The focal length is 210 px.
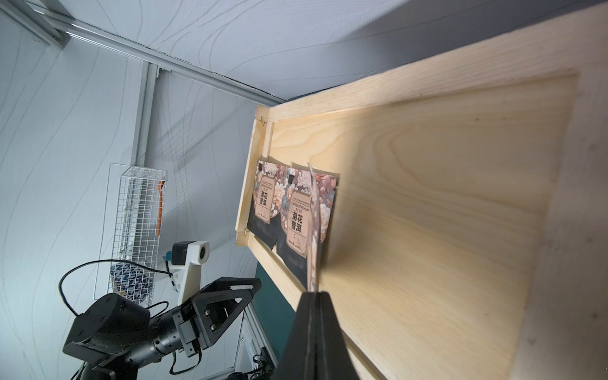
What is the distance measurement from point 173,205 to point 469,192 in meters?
0.77

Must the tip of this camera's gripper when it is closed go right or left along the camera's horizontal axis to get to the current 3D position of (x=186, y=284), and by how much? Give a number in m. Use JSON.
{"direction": "left", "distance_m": 0.186}

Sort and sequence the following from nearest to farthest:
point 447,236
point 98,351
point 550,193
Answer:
point 550,193 → point 447,236 → point 98,351

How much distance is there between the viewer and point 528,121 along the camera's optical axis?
0.270ft

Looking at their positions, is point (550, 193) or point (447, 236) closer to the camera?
point (550, 193)

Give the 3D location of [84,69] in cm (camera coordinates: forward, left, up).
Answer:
(51.6, 54.9, 26.0)

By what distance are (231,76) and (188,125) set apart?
19.2 centimetres

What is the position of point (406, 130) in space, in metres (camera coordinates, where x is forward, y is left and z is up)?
(0.125, -0.057, 0.030)

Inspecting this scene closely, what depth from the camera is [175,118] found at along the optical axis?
639 mm

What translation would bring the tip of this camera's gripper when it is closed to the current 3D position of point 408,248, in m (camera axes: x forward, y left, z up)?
(0.019, -0.052, 0.019)

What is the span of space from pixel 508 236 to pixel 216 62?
2.128 feet

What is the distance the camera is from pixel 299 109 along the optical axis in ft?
0.74

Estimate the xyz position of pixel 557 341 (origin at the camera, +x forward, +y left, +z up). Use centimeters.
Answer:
(6.8, -7.9, -4.7)

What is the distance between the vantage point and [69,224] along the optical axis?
546 millimetres

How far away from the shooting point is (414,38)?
1.008ft

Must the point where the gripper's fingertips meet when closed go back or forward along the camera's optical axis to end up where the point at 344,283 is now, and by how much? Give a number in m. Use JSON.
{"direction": "forward", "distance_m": 0.053}

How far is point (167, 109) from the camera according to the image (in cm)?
62.7

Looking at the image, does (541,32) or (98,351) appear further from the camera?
(98,351)

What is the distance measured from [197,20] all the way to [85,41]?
0.36 metres

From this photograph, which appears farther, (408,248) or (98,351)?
(98,351)

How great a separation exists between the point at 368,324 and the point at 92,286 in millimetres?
784

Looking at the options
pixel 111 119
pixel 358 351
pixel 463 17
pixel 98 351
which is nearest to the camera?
pixel 358 351

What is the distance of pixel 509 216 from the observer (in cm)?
8.3

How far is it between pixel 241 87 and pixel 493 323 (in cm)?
75.0

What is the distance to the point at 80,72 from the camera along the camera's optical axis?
514 millimetres

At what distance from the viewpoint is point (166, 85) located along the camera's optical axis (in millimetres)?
615

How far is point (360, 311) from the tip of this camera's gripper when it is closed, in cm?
5.6
